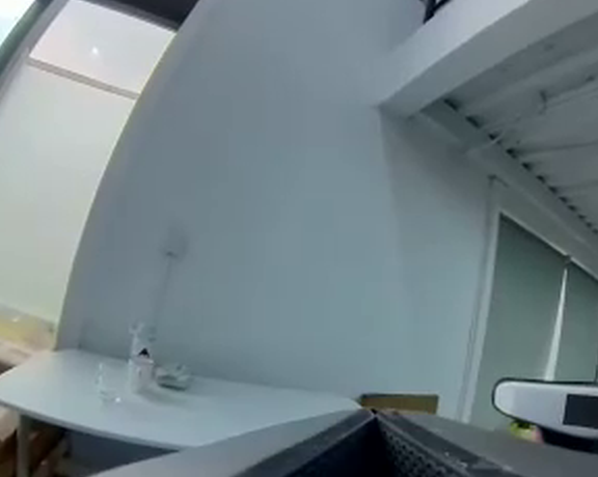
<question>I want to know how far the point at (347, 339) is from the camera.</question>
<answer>1.53 meters</answer>
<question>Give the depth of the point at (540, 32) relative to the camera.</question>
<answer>0.93 meters</answer>
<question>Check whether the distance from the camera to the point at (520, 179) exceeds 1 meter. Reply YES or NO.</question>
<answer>YES</answer>
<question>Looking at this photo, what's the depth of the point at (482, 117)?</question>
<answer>1.85 meters</answer>
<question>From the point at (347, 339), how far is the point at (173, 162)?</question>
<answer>1.17 meters</answer>
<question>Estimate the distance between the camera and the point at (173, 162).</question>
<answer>1.35 meters</answer>
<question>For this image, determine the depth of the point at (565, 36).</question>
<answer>1.06 meters</answer>
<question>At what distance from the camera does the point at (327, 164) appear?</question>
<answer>1.61 meters</answer>
